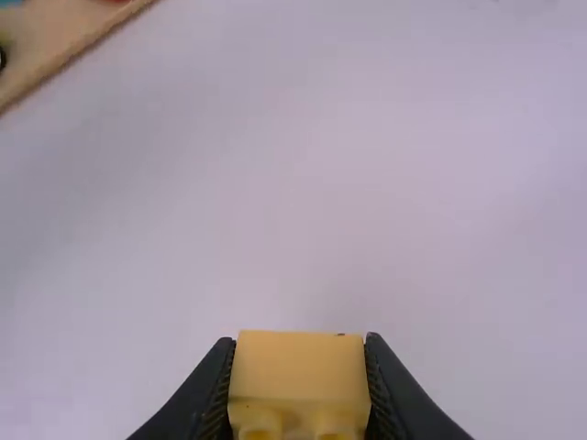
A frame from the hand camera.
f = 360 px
Prompt: In 3D, how far are the fingertips from the square yellow plastic block? Give it in millimeters. Reply in plain English.
Response: Estimated at 16 mm.

